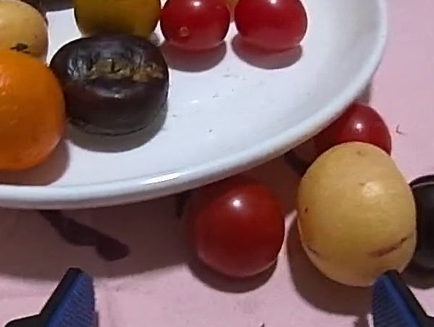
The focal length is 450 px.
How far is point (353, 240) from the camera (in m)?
0.113
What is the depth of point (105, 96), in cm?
14.7
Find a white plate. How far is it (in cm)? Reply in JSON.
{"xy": [238, 125], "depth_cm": 16.7}
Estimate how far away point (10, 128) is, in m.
0.120
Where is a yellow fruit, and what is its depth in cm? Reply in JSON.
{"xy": [354, 213], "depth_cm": 11.3}
